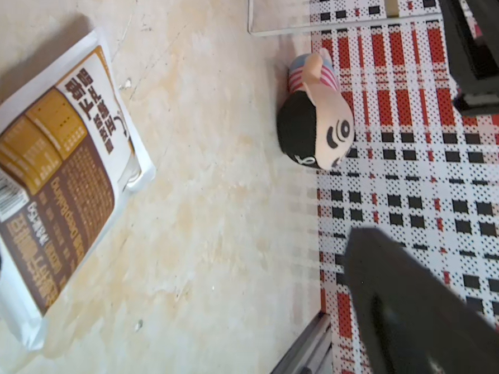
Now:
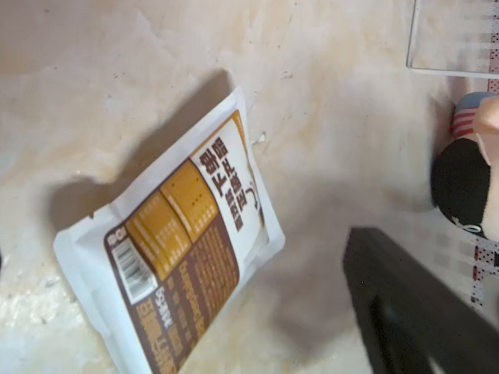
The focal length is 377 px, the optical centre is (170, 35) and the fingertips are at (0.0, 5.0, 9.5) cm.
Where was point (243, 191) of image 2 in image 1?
[112, 118]
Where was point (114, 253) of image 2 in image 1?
out of view
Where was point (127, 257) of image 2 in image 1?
out of view
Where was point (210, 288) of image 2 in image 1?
[85, 206]
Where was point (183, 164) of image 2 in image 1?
[48, 92]
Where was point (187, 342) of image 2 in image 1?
[66, 260]
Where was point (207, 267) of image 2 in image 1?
[81, 185]
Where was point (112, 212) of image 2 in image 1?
out of view
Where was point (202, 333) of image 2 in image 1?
[82, 255]
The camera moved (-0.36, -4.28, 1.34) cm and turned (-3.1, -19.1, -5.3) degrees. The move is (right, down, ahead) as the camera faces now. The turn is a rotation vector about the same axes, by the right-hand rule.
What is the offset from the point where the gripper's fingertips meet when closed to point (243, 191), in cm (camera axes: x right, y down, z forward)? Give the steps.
Same point in image 1: (112, 118)
Lens distortion: small
With the camera's turn undone = (112, 118) rotated by (3.1, 19.1, 5.3) degrees = (232, 97)
Parallax in y = 97 - 191 = -94 px
Pixels from centre = 97 - 35 = 62 px
Depth = (focal length * move down - pixels from centre * move ahead) / parallax = (377 * (-4.28) - 62 * 1.34) / (-94) = (-1613.56 - 83.08) / (-94) = -1696.64 / (-94) = 18.0 cm
Right of the camera: about 3.5 cm
Down from the camera: about 7.0 cm
From the fingertips = (right, down, depth) - fingertips = (3.5, 7.0, 18.0) - (0.0, 5.0, 9.5) = (3.5, 2.0, 8.5) cm
Between the fingers? no
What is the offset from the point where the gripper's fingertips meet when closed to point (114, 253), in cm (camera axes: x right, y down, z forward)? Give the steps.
Same point in image 1: out of view, so can't triangulate
Depth by eye: about 14.3 cm
Right of the camera: about -2.2 cm
Down from the camera: about 7.8 cm
From the fingertips = (right, down, depth) - fingertips = (-2.2, 7.8, 14.3) - (0.0, 5.0, 9.5) = (-2.2, 2.8, 4.8) cm
Between the fingers? no
